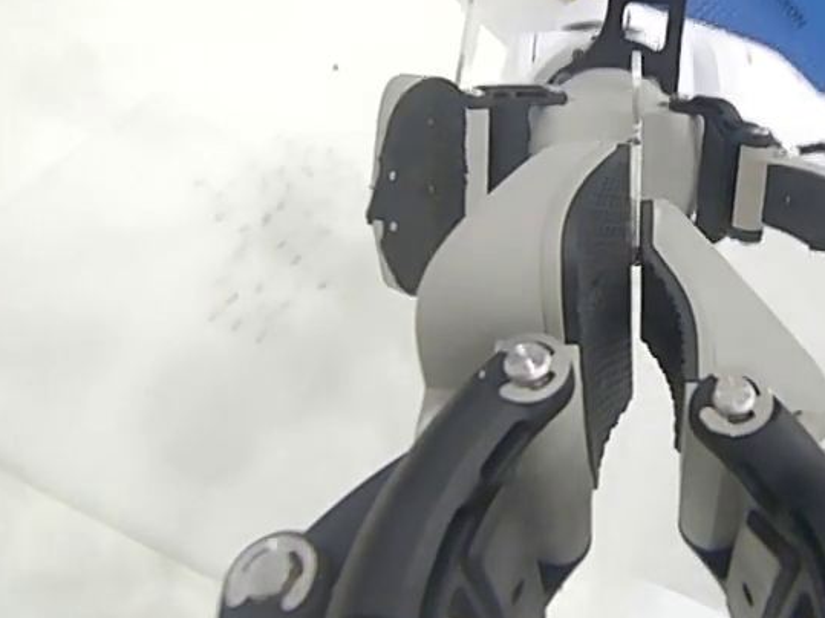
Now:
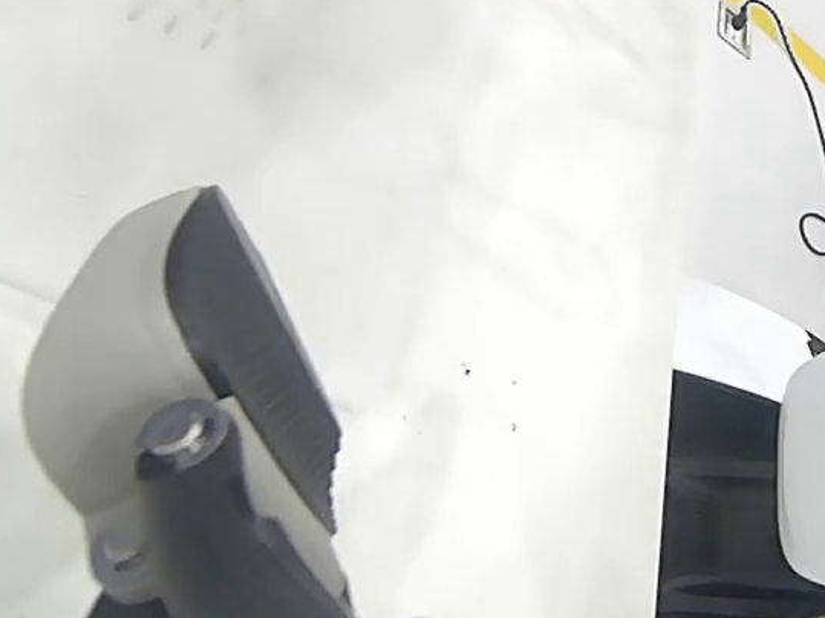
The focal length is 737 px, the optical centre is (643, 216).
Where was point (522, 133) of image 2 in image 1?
hidden
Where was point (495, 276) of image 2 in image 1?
hidden
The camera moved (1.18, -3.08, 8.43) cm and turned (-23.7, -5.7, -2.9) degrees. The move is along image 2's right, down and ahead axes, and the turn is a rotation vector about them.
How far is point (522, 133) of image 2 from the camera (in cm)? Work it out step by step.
In image 1: hidden, so can't triangulate
Estimated depth ≈ 34.0 cm
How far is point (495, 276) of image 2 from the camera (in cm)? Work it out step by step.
In image 1: hidden, so can't triangulate
Estimated depth ≈ 30.5 cm
